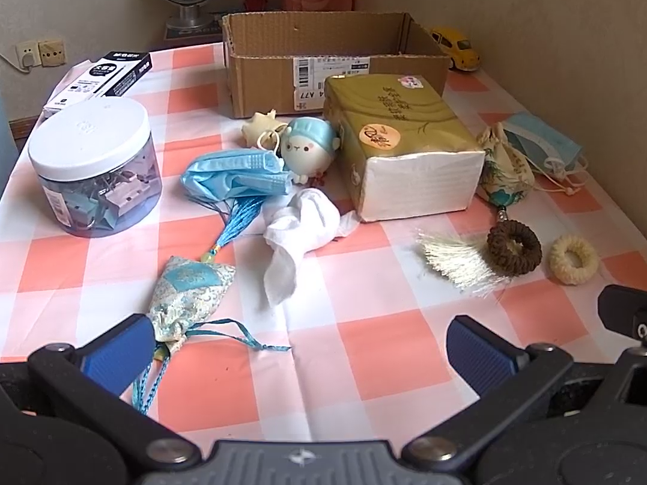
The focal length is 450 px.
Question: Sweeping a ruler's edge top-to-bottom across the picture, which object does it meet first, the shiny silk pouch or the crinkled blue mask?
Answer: the crinkled blue mask

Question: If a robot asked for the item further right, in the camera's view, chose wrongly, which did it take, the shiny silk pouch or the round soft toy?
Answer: the shiny silk pouch

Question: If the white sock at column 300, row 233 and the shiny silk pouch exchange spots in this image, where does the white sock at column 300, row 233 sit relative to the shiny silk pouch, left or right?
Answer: left

